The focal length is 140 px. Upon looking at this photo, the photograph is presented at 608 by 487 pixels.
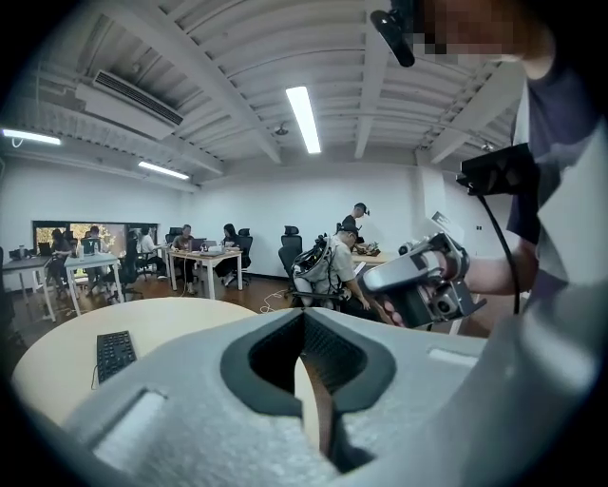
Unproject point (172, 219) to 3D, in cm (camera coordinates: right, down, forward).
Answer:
(-407.4, -66.4, 354.9)

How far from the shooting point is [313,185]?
9.995 feet

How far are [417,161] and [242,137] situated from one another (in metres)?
3.650

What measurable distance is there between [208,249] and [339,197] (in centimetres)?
266.3

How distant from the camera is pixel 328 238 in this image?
1.109m

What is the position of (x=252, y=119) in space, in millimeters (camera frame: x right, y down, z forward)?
(-771, -1841, 1732)

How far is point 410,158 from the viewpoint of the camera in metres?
2.447

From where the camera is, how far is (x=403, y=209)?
2.675 meters

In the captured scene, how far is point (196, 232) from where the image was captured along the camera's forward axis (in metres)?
3.757

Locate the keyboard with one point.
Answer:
[113, 354]

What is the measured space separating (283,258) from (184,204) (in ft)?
15.663

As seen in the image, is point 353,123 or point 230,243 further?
point 230,243

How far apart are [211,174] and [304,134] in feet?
10.841

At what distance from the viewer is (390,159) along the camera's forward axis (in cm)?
254.9

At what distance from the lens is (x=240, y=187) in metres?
3.423

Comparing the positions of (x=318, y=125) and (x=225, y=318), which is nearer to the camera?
(x=225, y=318)

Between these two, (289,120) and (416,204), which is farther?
(416,204)

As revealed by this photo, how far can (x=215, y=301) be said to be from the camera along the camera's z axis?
64.2 centimetres
